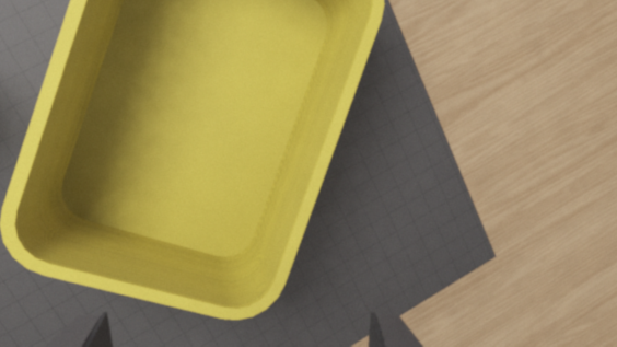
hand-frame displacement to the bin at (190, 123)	1.9 inches to the left; 0.0 inches up; 7.4 inches forward
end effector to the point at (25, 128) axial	6.7 inches
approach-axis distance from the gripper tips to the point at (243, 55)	8.1 inches
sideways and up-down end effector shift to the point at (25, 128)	5.9 inches to the left; 0.1 inches up
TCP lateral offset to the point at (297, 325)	0.9 inches to the right
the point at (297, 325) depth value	12.7 inches
